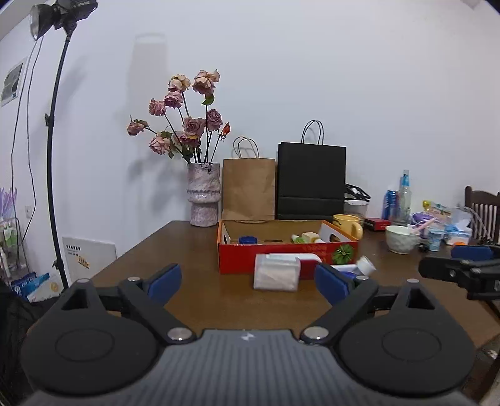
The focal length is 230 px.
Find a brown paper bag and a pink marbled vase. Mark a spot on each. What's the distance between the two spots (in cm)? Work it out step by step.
Brown paper bag: pixel (249, 179), depth ≈ 88.5 cm
Pink marbled vase: pixel (203, 184), depth ≈ 83.4 cm
Offset in the image plane ≈ 16.6 cm
Depth offset = 88.5 - 83.4 = 5.1 cm
Distance = √(offset in the image plane² + depth offset²) = √(16.6² + 5.1²) = 17.4 cm
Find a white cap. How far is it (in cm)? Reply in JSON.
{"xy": [363, 264], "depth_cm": 46.1}
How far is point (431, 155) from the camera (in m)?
0.872
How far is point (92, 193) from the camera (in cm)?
99.4
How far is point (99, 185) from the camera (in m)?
0.985
